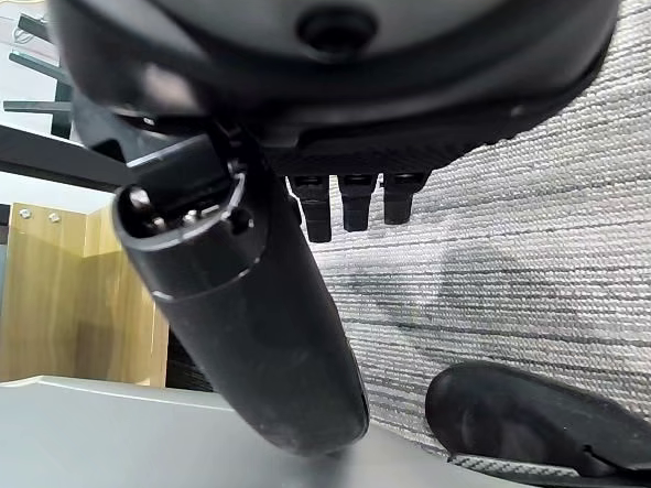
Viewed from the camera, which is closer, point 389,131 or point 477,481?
point 389,131

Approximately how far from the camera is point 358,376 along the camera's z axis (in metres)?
0.085

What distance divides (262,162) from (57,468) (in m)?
0.117

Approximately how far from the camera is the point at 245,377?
0.066 meters

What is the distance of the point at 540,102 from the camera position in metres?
0.055

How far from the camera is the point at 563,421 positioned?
173 millimetres

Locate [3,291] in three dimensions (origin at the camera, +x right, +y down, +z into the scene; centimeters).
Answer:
(-37.2, 5.5, 36.8)

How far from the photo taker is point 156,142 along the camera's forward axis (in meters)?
0.055

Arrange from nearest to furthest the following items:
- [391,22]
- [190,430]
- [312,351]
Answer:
1. [391,22]
2. [312,351]
3. [190,430]

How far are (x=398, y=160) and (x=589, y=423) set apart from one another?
18.6cm

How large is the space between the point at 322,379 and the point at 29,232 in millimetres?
478

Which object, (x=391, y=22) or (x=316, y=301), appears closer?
(x=391, y=22)

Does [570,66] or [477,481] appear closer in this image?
[570,66]

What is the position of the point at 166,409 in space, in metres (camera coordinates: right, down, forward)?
(-0.060, 0.062, 0.121)

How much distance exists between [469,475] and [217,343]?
113 mm

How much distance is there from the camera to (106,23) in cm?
4.2

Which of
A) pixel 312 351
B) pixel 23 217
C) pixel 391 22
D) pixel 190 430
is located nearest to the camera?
pixel 391 22

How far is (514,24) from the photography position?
0.045m

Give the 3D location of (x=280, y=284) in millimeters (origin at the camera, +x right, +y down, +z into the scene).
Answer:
(-9, 8, 62)

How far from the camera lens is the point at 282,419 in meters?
0.074

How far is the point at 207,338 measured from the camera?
61mm

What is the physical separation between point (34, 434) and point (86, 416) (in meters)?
0.016
